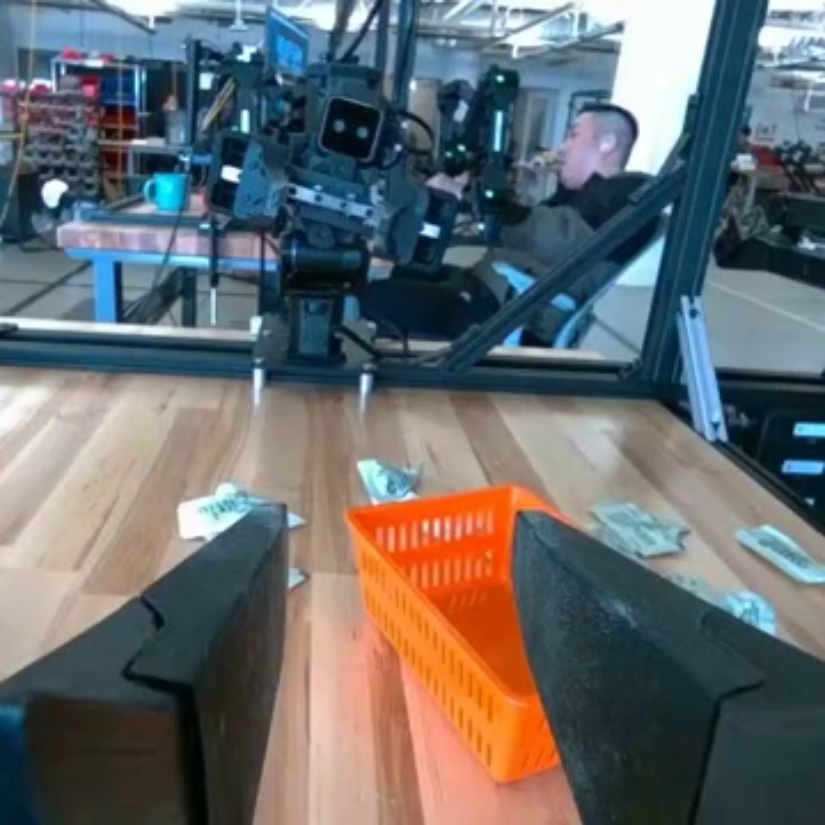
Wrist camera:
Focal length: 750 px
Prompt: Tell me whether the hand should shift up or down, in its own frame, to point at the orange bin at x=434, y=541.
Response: Down

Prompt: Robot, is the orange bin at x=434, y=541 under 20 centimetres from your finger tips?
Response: No

